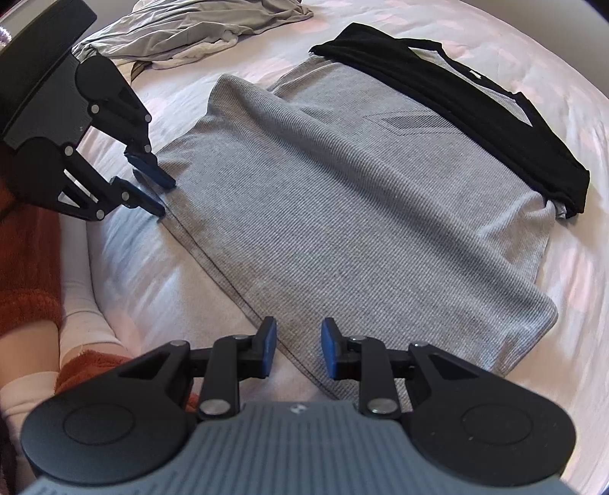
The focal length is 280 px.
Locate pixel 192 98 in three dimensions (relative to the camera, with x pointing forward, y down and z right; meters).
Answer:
(0.303, -0.199, -0.137)

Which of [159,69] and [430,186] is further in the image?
[159,69]

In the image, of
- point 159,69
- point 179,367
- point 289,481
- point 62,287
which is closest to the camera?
point 289,481

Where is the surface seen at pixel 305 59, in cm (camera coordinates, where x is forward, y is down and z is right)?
(33.0, -27.3, 0.6)

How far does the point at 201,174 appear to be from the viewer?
24.1 cm

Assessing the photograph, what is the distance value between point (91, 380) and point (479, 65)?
0.58 meters

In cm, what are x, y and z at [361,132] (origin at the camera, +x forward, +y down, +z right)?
(25.5, -12.0, 5.8)

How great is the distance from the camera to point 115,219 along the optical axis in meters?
0.24

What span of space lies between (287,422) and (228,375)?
0.083 ft

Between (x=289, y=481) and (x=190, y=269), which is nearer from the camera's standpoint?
(x=289, y=481)

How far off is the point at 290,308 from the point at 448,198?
0.528ft

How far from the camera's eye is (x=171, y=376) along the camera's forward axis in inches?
2.60

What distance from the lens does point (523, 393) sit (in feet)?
0.16

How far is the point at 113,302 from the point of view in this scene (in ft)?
0.69

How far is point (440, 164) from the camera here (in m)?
0.24

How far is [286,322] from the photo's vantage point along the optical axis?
18.5cm

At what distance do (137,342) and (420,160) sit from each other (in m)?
0.29

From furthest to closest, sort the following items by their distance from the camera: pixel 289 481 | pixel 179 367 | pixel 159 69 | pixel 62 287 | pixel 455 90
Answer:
pixel 159 69
pixel 455 90
pixel 62 287
pixel 179 367
pixel 289 481

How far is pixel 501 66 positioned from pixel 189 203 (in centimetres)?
58.6

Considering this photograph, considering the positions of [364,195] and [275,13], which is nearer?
[364,195]

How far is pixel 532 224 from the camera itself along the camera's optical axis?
203 millimetres

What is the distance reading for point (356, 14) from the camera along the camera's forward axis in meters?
0.42

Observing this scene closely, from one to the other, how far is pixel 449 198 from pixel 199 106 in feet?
0.95
